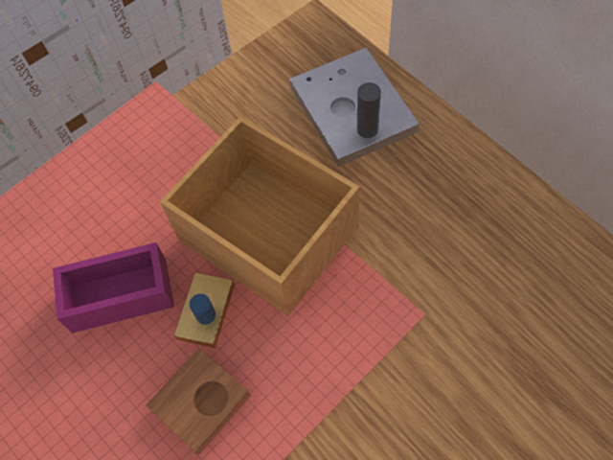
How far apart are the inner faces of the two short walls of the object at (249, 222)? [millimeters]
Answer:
approximately 133 millimeters
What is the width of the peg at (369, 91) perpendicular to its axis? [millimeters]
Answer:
approximately 24 millimeters
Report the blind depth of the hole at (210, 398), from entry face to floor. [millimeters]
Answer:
approximately 12 millimeters
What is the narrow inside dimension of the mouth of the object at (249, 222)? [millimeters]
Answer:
approximately 110 millimeters
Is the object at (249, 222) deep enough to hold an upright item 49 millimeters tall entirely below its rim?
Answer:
yes
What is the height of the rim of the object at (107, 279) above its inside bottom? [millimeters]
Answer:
approximately 33 millimeters
